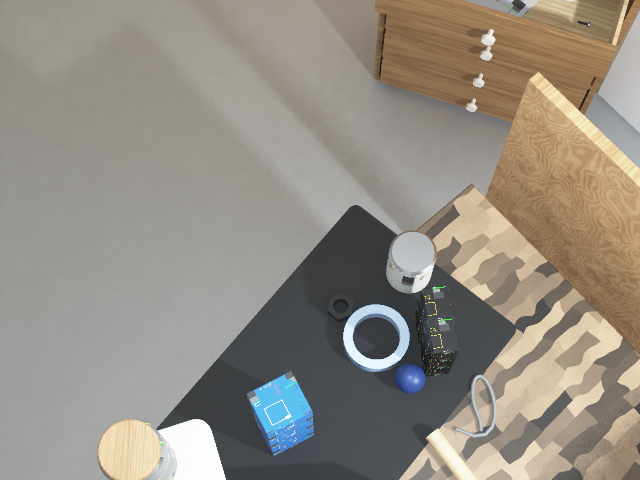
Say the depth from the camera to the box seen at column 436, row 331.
Roughly 5.5 feet.
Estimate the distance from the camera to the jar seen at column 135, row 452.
Roughly 4.6 feet.
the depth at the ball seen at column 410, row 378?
Roughly 5.8 feet.
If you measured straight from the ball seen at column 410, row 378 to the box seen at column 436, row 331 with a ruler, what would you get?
Roughly 0.4 feet.
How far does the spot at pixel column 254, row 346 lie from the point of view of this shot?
Roughly 6.0 feet.
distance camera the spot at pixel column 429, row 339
Roughly 5.5 feet.
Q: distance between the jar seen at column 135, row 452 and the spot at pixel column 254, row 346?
Roughly 1.5 feet.
